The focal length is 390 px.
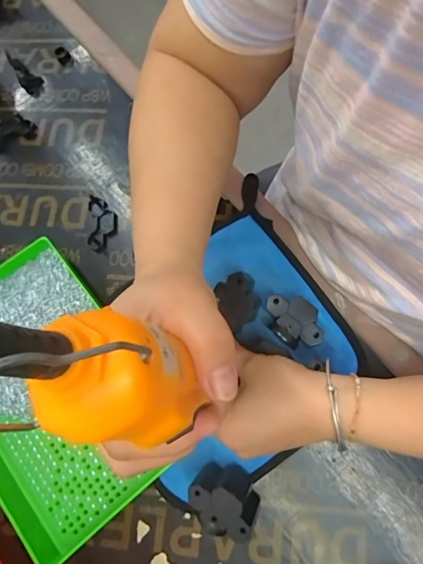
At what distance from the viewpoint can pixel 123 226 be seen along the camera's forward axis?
0.428 meters

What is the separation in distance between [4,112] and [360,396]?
499 millimetres

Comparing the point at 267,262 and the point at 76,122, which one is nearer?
the point at 267,262

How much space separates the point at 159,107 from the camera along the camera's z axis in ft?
0.890

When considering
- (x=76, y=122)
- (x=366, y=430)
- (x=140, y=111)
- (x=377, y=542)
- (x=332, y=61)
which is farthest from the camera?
(x=76, y=122)

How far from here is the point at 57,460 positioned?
0.352 m

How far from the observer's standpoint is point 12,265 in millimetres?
397

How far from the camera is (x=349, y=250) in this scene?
31.2 centimetres

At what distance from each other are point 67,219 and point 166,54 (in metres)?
0.218

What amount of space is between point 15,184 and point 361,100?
397mm

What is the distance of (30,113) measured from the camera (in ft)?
1.595

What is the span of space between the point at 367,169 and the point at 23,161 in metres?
0.397

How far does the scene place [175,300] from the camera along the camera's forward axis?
172mm

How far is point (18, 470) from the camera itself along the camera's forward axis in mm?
352

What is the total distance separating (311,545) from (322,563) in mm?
15

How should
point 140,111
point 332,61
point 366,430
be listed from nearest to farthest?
point 332,61 → point 366,430 → point 140,111

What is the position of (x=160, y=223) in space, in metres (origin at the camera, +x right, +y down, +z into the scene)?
(-0.028, -0.035, 0.238)

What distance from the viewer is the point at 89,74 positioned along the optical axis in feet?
1.602

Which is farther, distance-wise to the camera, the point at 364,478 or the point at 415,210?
the point at 364,478

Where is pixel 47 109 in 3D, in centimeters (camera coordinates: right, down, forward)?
(-18.7, -20.1, 48.5)

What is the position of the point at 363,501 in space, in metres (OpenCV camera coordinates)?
(0.132, 0.189, 0.316)

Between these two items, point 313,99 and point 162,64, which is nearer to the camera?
point 313,99

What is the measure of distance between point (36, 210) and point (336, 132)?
34.5 centimetres
